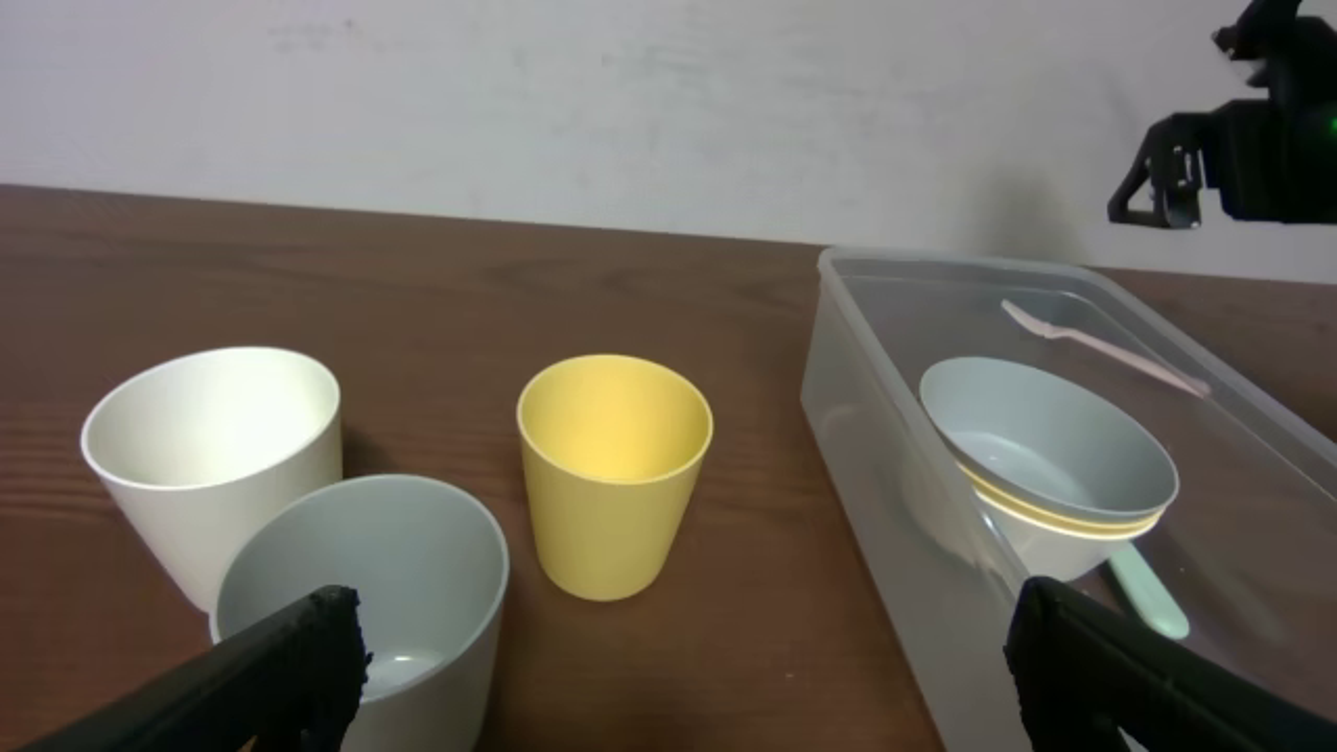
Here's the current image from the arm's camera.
the yellow cup at (615, 418), width
Use centimetres. Digits only. -> 6.3
Determine the length of the yellow cup at (615, 418). Use centimetres. Digits only. -> 10.2
As seen in the photo, which lies farther from the camera: the white cup at (212, 435) or the container at (1237, 550)? -> container
